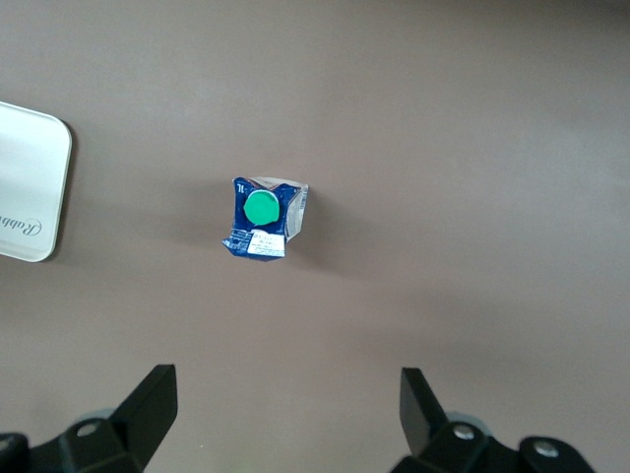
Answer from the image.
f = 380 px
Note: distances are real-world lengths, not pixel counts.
Prompt: Judging from the image, how far is the spot at [20, 229] from the spot at [79, 24]?
Response: 31.2 cm

Prompt: Camera distance of the milk?
Response: 37.0 cm

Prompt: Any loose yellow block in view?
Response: No

Prompt: If I'm looking through this camera, how far away is the spot at [458, 56]?
Response: 52.3 cm

